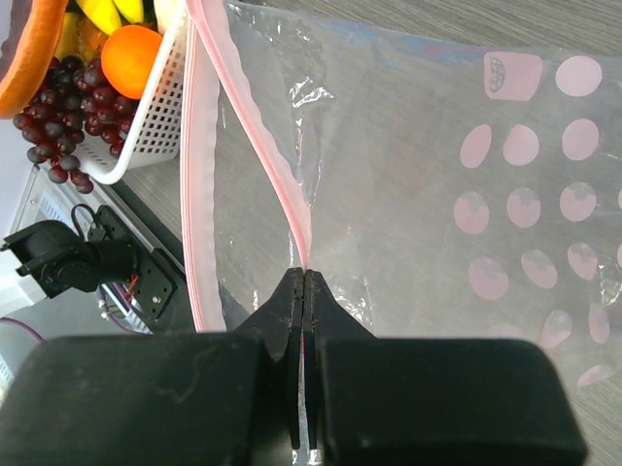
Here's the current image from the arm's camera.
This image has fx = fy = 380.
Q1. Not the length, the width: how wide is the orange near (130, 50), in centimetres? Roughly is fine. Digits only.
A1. 5

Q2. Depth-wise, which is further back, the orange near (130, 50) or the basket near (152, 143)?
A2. basket

